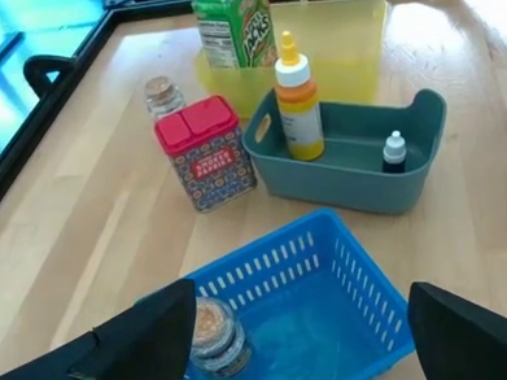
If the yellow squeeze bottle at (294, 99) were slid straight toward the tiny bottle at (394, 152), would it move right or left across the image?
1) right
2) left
1)
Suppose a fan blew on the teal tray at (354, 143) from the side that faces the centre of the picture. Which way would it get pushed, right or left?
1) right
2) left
1)
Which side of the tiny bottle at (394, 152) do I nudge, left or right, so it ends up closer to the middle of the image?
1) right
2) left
1)
